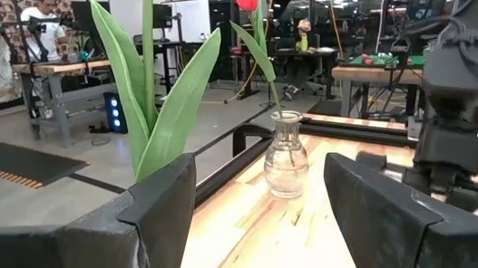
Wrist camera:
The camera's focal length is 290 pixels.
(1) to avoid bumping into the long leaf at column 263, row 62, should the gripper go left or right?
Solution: left
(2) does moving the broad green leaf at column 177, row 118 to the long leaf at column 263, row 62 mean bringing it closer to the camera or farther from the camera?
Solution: farther
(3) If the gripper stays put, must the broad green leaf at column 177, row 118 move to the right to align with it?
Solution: yes
